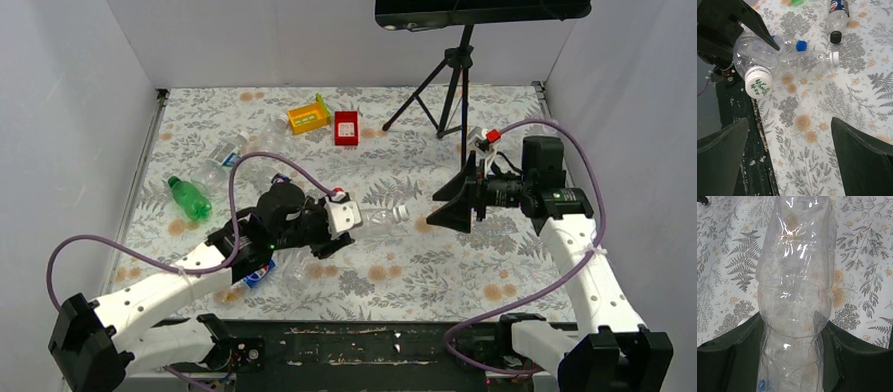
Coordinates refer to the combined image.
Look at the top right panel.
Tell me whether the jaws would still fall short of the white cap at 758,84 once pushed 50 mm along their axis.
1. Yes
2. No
2.
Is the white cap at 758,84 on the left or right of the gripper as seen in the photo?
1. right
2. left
2.
